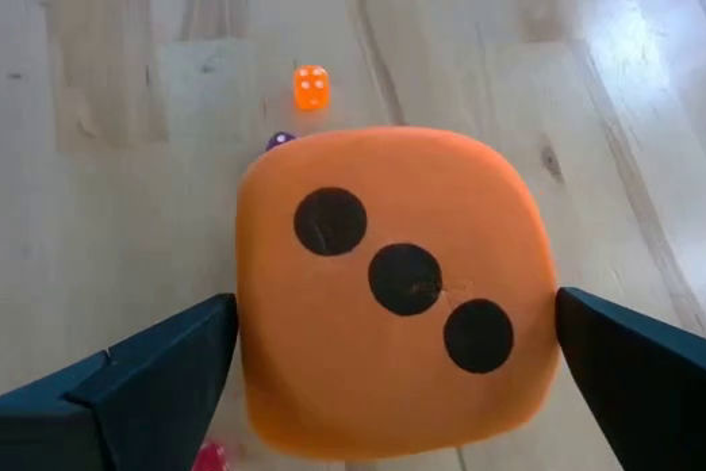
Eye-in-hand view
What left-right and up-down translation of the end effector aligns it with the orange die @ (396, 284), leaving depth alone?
Left 0.003 meters, up 0.011 meters.
